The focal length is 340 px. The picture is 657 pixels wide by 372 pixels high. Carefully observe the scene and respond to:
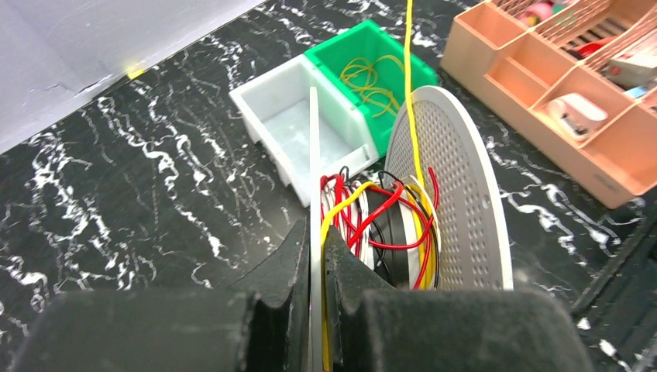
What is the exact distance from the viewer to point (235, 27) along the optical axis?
0.63 metres

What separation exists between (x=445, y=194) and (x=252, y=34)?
22.54 inches

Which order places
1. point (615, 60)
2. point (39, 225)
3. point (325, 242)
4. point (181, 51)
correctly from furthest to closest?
point (181, 51) > point (615, 60) > point (39, 225) > point (325, 242)

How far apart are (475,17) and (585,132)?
0.23 metres

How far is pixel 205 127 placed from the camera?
526mm

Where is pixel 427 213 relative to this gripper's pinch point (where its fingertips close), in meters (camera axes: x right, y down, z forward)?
(0.056, -0.005, 0.023)

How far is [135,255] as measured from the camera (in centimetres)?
43.5

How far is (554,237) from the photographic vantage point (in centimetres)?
41.8

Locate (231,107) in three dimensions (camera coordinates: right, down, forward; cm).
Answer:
(-14.7, -13.2, 54.1)

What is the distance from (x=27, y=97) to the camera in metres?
0.52

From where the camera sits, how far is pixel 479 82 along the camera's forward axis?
50.6 centimetres

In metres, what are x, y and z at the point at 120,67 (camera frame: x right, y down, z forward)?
(-0.356, -0.215, 0.584)

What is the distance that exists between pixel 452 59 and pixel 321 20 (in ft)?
0.84

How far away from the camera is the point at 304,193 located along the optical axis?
1.367ft

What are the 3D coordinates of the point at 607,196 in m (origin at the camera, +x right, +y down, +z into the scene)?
(0.366, 0.009, 0.424)

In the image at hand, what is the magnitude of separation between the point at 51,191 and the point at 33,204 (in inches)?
1.11

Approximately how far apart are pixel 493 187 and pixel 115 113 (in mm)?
603

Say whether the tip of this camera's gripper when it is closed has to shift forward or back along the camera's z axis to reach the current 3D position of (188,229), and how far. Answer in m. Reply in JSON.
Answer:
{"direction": "forward", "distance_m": 0.299}

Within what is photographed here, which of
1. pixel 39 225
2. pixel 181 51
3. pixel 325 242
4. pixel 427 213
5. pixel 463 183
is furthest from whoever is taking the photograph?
pixel 181 51

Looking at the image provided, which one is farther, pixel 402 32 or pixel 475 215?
pixel 402 32

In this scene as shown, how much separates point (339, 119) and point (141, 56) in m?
0.40

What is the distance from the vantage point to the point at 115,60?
1.878 feet

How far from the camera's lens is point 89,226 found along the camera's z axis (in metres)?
0.46

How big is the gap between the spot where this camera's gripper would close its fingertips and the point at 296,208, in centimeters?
30.7

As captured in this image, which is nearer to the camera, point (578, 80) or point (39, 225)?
point (578, 80)

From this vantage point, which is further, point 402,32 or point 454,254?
point 402,32

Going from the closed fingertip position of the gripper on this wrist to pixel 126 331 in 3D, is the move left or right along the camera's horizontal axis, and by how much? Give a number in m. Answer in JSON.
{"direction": "left", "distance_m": 0.016}
